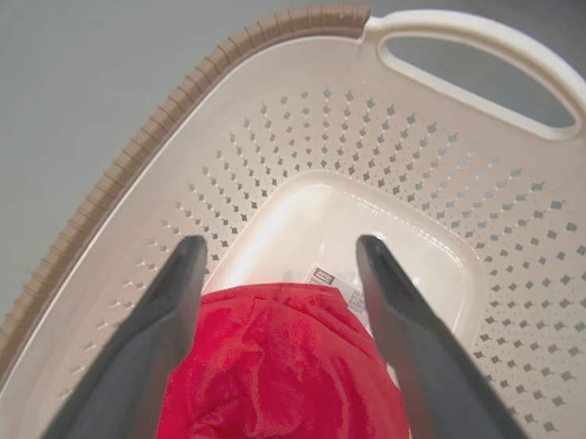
distance from the clothing at [276, 392] to pixel [259, 308]:
5.1 centimetres
depth reading for the clothing at [276, 392]:
22.7 centimetres
pixel [259, 308] depth from viewpoint:
25.0 centimetres
pixel [198, 145] range from camera:
21.0 centimetres
pixel [487, 180] depth:
23.4 centimetres
estimated depth of pixel [543, 272]:
22.1 centimetres
camera range to pixel [171, 237]:
23.2 centimetres
